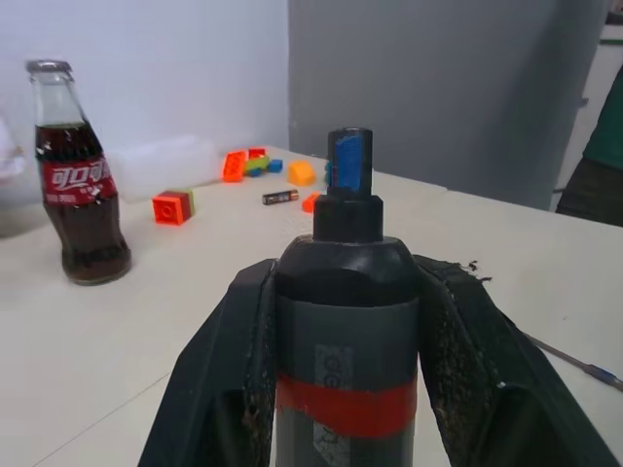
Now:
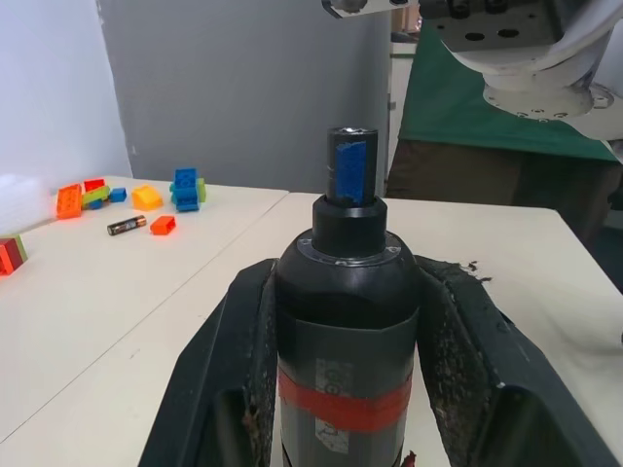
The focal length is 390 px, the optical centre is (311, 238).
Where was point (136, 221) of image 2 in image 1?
[289, 194]
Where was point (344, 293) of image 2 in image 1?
moved
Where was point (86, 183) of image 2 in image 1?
[250, 151]
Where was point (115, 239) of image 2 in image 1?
[268, 209]
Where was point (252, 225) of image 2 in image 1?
[404, 219]
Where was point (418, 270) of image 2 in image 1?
on the gripper
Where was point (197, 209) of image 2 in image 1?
hidden
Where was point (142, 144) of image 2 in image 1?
[303, 119]
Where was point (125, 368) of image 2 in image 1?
hidden
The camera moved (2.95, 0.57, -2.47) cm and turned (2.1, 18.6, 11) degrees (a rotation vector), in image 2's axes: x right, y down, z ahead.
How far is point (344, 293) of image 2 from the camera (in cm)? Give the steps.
Same point in image 1: it moved, so can't triangulate
Depth ≈ 7.5 cm
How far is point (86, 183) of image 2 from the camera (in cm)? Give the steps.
Same point in image 1: (250, 151)
Lens distortion: small
Corrected for the turn = (250, 151) rotated by (-2.1, -18.6, -11) degrees = (93, 184)
Parallax in x = 93 - 86 = 7 px, too small to triangulate
Depth ≈ 62.8 cm
